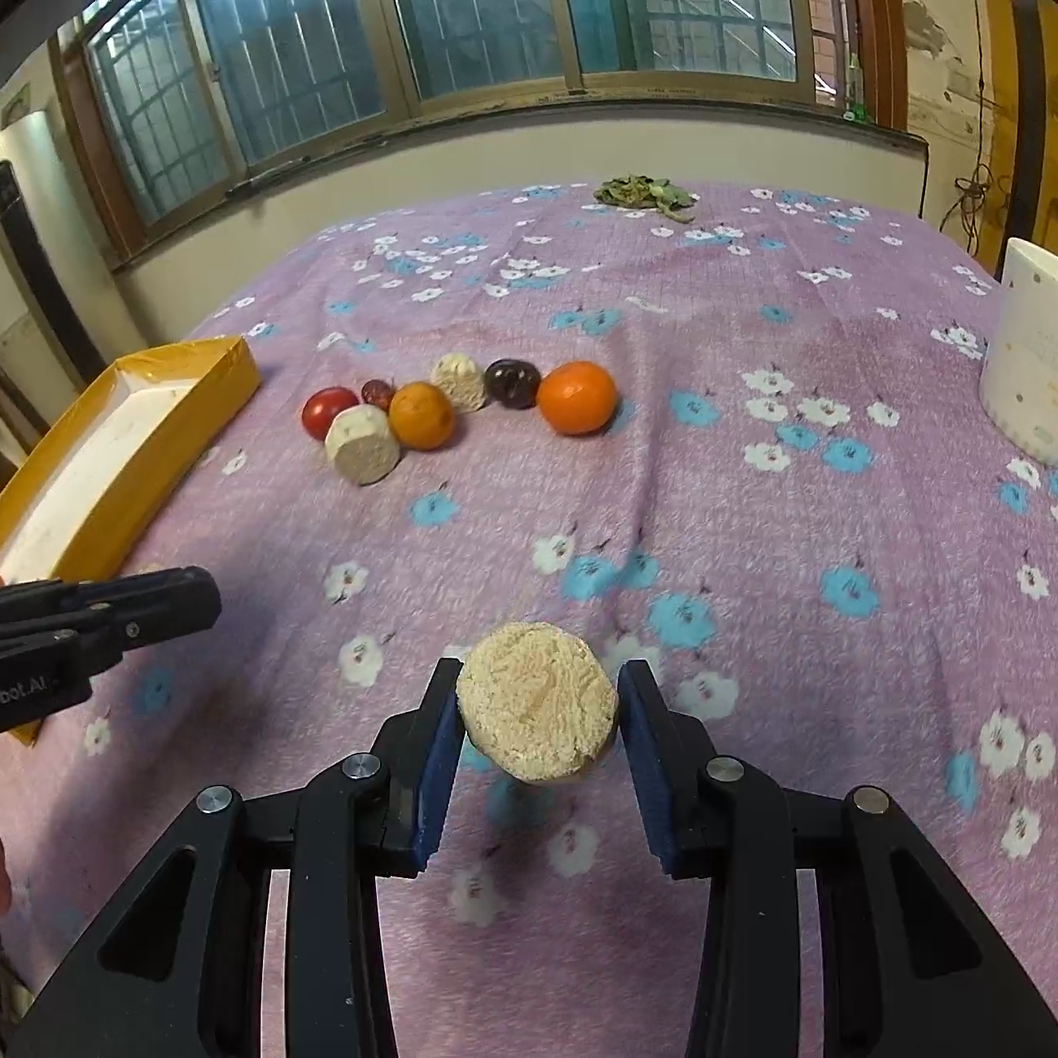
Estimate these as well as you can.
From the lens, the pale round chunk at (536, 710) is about 9.9 centimeters away.
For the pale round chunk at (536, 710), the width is 3.2 centimeters.
